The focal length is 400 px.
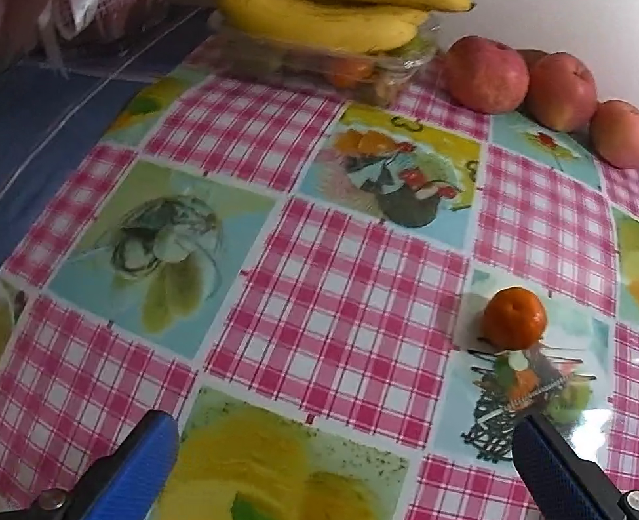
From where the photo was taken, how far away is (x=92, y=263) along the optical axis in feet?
0.749

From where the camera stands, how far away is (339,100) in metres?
0.322

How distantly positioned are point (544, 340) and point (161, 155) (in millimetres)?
295

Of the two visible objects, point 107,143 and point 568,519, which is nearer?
point 568,519

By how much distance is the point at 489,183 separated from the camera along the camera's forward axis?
28.3 cm

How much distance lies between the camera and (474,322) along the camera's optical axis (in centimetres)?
22.7

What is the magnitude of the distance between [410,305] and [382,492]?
4.19 inches

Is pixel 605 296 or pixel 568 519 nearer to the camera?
pixel 568 519

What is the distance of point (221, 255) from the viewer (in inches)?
9.37

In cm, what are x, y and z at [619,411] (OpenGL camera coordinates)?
(19.8, -9.6, -19.8)

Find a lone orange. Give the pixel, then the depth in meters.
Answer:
[514, 317], 0.200 meters

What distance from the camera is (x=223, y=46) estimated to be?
309 millimetres

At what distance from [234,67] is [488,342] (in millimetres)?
305

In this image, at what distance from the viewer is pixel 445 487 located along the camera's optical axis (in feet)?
0.579

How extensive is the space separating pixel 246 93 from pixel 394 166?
0.143 meters

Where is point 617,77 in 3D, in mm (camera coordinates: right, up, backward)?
(310, 204, -309)

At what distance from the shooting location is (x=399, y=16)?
0.291m
